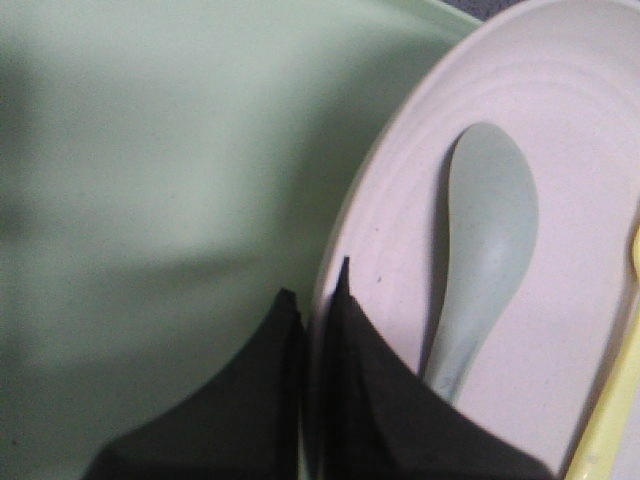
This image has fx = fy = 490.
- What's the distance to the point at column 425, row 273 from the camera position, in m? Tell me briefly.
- In camera coordinates, the point at column 425, row 273 has a depth of 0.169 m.
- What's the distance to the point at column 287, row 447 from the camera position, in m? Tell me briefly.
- In camera coordinates, the point at column 287, row 447 has a depth of 0.081 m.
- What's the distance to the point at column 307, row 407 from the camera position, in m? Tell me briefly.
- In camera coordinates, the point at column 307, row 407 has a depth of 0.111 m.
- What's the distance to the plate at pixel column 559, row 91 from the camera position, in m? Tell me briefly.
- In camera coordinates, the plate at pixel column 559, row 91 has a depth of 0.185 m.
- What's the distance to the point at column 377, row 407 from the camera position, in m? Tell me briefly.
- In camera coordinates, the point at column 377, row 407 has a depth of 0.072 m.
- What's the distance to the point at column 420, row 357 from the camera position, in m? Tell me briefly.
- In camera coordinates, the point at column 420, row 357 has a depth of 0.171 m.
